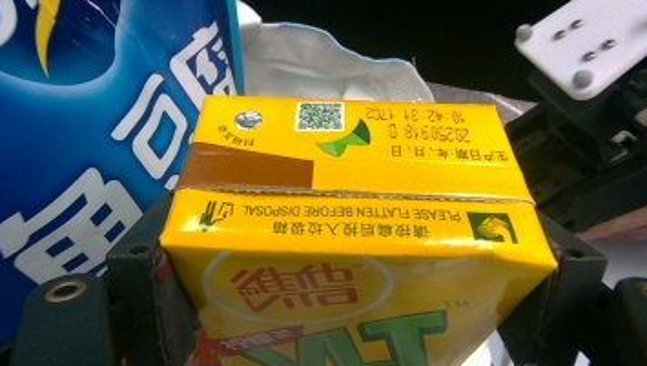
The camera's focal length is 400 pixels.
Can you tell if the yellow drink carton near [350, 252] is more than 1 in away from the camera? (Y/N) Y
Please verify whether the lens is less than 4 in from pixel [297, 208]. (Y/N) Y
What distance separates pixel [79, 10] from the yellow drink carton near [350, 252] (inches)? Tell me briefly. Looks like 4.0 in.
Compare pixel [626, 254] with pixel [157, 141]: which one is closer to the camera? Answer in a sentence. It's pixel [157, 141].
